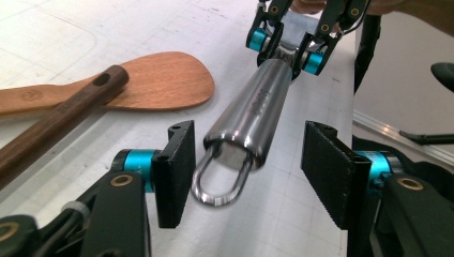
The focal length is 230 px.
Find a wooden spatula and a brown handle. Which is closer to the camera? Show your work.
Wooden spatula: at (170, 84), depth ≈ 21.4 cm
Brown handle: at (19, 153), depth ≈ 13.6 cm
Depths: 13.6 < 21.4
Answer: brown handle
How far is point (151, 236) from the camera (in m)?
0.144
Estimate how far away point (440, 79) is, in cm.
31.5
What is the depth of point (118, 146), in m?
0.176
